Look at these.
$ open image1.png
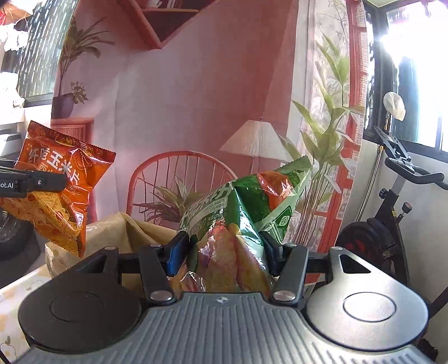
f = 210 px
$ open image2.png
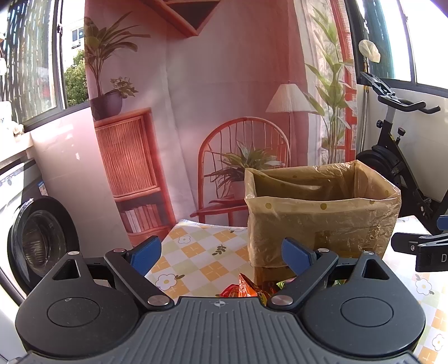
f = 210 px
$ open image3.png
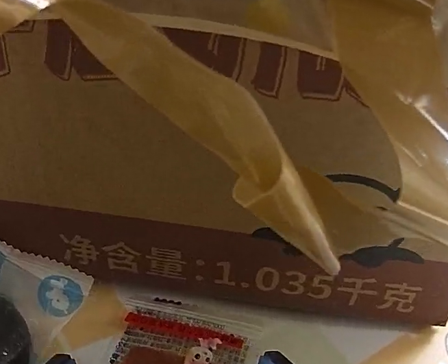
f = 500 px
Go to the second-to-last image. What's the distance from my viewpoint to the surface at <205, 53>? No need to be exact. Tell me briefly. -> The depth is 614 mm.
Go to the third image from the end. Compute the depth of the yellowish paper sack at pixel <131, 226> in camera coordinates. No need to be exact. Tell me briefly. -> Its depth is about 348 mm.
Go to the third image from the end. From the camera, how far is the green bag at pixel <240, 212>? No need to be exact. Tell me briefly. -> Looks like 115 mm.
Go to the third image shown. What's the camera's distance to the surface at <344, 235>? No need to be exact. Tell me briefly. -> That's 149 mm.
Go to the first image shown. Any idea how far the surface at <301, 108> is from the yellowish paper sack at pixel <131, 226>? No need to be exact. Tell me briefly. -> Close to 612 mm.
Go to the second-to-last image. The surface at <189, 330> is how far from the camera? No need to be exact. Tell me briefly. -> That's 47 mm.
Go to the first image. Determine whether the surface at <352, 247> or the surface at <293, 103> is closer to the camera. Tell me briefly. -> Closer: the surface at <293, 103>
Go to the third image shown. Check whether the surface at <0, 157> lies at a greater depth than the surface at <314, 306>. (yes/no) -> No.
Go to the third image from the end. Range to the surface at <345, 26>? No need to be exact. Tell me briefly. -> About 547 mm.
